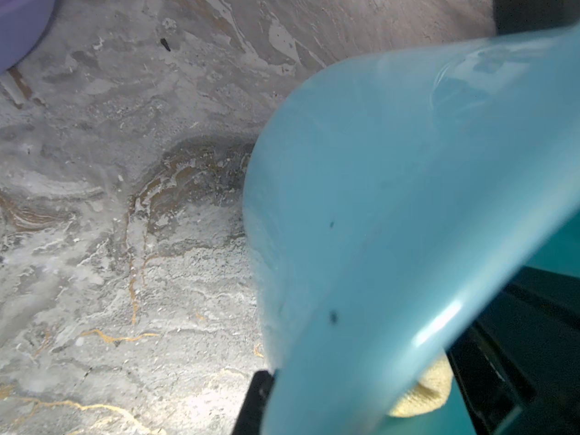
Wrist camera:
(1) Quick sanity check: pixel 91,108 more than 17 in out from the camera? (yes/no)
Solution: No.
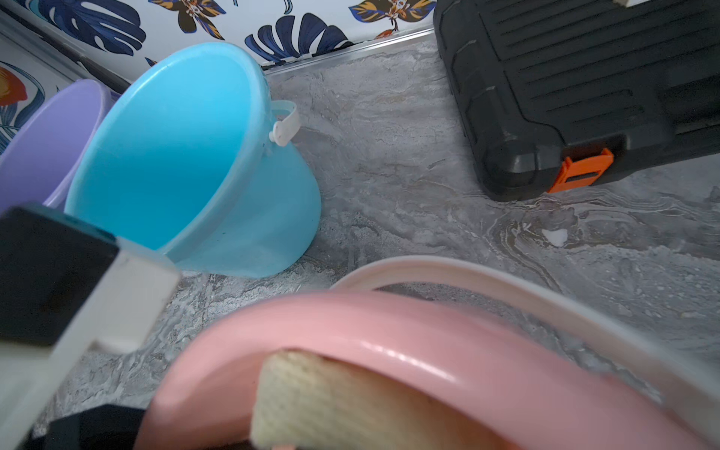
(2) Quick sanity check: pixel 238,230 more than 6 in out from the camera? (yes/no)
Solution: Yes.
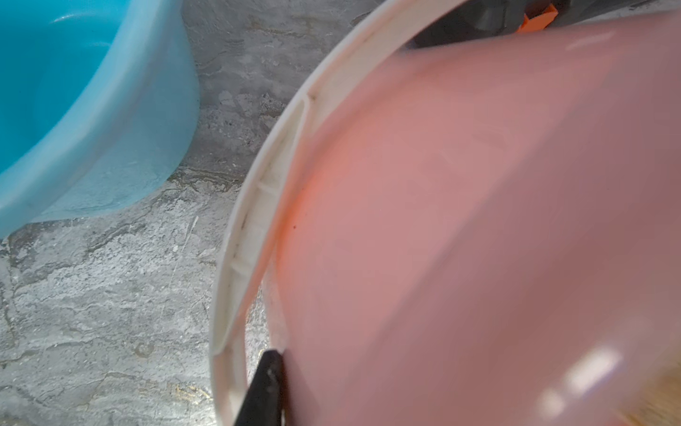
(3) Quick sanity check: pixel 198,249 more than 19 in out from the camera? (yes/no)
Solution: No.
